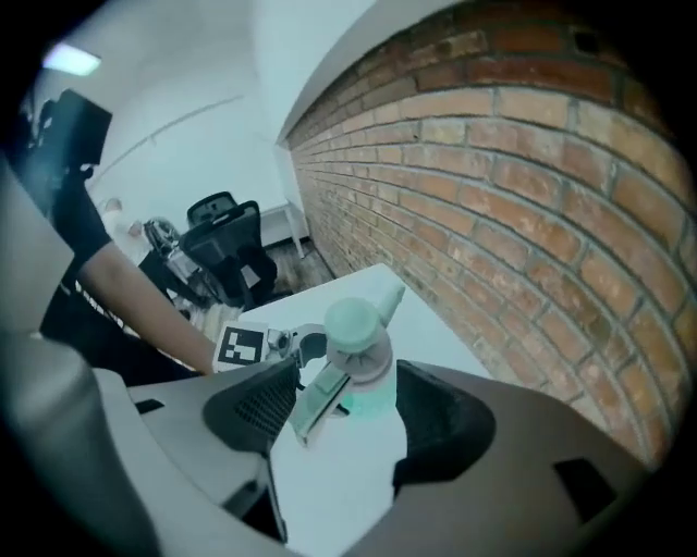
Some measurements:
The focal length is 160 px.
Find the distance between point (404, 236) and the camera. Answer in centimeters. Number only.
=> 48.6
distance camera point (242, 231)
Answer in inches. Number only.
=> 35.6
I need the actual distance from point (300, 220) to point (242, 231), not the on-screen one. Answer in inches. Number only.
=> 55.7
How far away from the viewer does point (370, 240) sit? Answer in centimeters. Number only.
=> 70.1
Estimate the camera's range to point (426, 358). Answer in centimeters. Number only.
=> 37.2
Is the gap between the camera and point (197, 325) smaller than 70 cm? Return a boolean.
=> False
